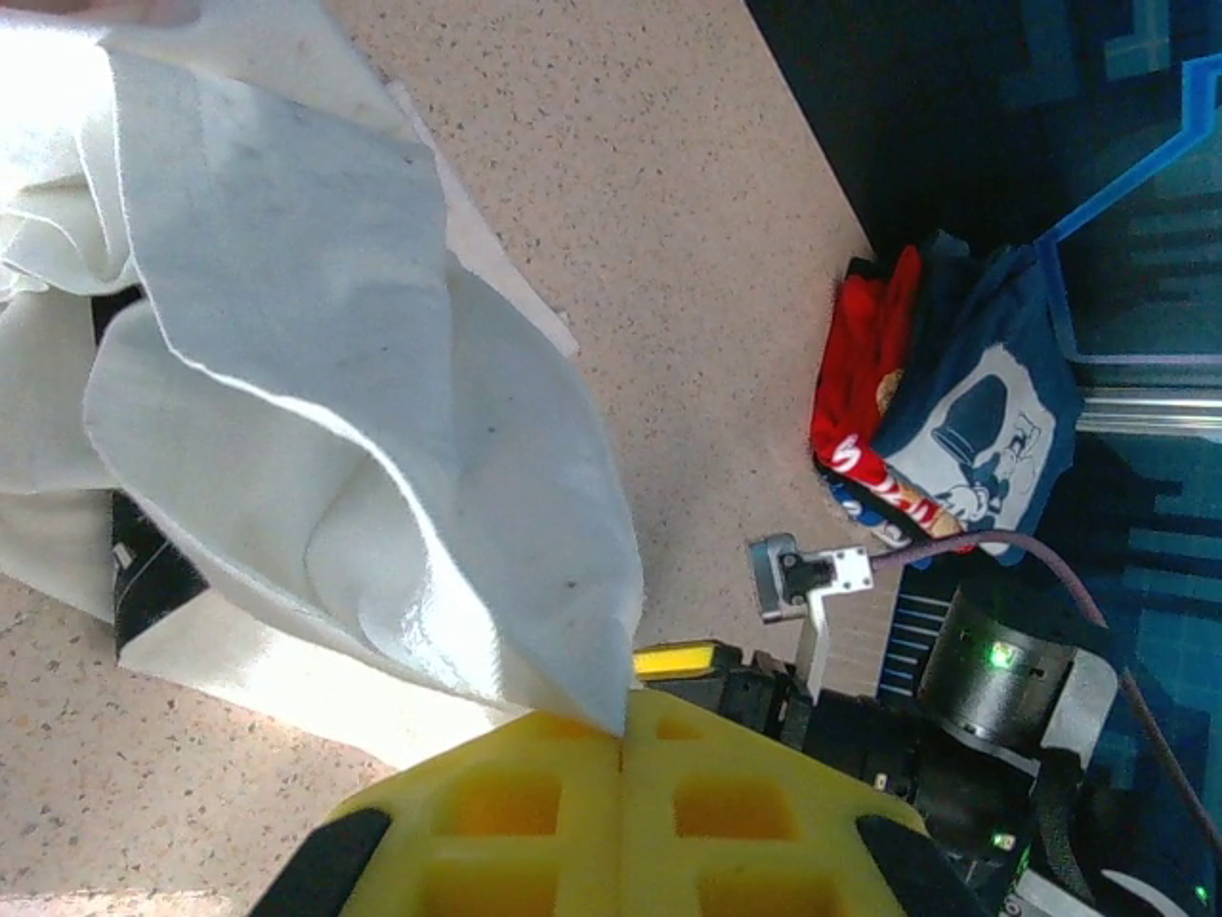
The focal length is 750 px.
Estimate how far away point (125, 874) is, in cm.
25.6
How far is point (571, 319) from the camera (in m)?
0.409
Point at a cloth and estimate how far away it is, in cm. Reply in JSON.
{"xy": [986, 405], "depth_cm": 61.3}
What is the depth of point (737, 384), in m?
0.550
